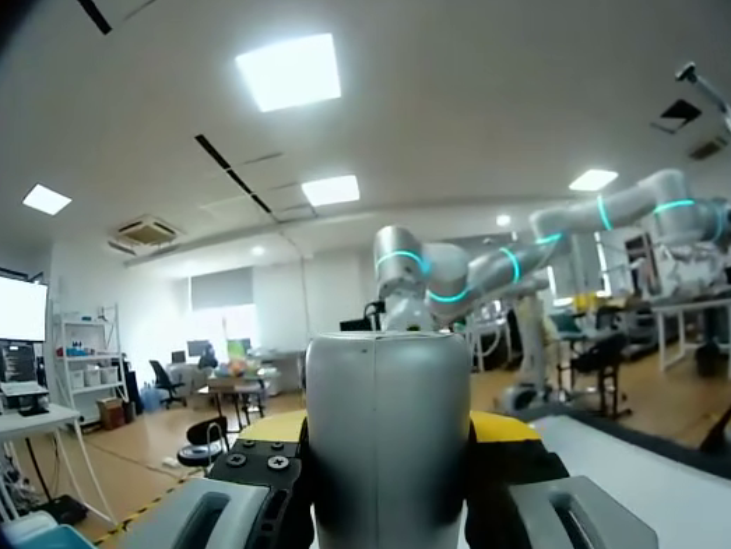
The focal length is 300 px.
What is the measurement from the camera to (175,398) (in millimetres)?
4038

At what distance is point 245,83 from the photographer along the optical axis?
151.8 cm

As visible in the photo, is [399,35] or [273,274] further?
[273,274]

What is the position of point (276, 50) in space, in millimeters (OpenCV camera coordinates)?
(-544, -1273, 1279)

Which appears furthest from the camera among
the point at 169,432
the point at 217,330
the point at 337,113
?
the point at 217,330

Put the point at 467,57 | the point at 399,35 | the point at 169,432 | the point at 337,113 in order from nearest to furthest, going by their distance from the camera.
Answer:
the point at 399,35 < the point at 467,57 < the point at 337,113 < the point at 169,432

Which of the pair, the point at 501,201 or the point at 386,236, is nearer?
the point at 386,236

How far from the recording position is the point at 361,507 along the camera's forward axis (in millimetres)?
68

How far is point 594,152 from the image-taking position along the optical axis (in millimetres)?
2572

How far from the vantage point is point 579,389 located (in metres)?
2.23

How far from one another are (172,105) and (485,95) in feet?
7.55

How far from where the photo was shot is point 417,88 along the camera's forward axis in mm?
1824

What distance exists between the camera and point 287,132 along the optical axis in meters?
2.16

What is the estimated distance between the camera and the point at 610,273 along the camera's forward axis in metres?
3.74

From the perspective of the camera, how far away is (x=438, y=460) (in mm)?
69

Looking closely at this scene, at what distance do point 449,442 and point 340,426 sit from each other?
3.1 centimetres

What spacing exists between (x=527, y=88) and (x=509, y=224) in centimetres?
330.9

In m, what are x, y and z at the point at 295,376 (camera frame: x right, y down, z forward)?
(-1.174, 1.659, 4.584)

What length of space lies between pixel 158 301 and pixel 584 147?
6.89 metres

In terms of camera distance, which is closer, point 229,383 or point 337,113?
point 229,383

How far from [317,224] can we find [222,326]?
2.49m

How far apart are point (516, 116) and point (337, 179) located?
1923mm

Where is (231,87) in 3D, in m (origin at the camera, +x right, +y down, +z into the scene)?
(-0.906, -1.222, 1.511)
